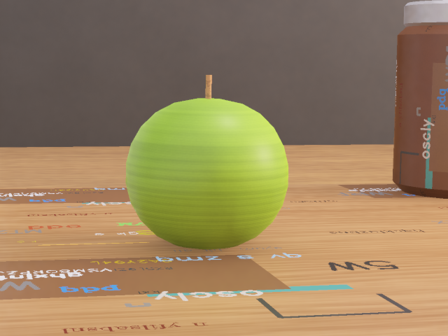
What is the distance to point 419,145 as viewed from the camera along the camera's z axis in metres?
0.617

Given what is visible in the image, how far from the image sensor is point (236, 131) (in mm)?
411

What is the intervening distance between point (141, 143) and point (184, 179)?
0.028 m

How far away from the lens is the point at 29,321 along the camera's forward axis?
31.2 centimetres

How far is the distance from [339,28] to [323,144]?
4.64 inches

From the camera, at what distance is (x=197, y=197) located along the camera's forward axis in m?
0.405

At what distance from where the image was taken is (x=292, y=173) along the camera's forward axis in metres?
0.761

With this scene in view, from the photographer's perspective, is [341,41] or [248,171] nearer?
[248,171]

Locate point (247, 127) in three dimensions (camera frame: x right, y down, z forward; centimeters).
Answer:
(1.0, -1.6, 41.4)

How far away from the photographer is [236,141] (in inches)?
16.07

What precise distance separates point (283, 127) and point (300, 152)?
0.285 feet

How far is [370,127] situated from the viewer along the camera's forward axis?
104.7 centimetres

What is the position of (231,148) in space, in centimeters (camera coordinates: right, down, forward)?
(0.3, -0.8, 40.7)

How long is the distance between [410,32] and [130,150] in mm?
256

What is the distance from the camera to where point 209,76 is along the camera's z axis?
43.2cm

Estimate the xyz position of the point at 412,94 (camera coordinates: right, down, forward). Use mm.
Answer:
(114, -44, 619)

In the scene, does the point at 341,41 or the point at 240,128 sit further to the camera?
the point at 341,41

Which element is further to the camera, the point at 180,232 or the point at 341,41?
the point at 341,41

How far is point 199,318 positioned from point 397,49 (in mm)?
360

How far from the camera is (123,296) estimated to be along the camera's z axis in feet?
1.141

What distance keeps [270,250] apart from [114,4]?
570 millimetres
